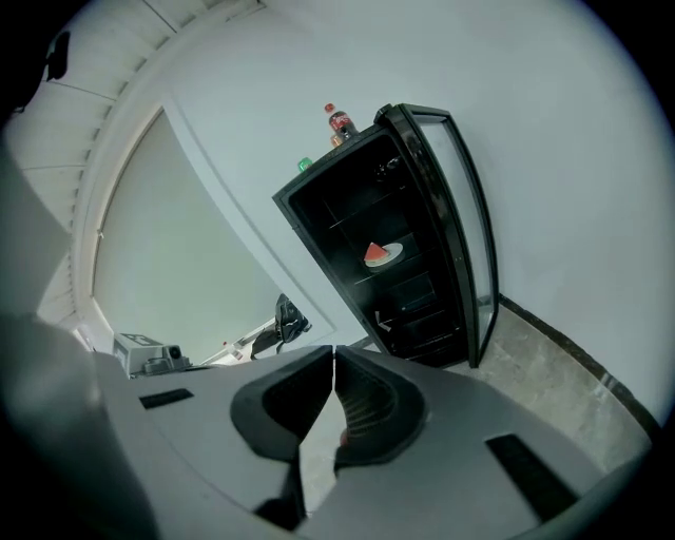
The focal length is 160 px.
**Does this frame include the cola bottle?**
yep

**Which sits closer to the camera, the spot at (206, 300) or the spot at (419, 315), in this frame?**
the spot at (419, 315)

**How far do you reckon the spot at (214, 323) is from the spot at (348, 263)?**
approx. 127.4 centimetres

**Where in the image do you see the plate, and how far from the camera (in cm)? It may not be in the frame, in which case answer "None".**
(393, 251), 59.6 centimetres

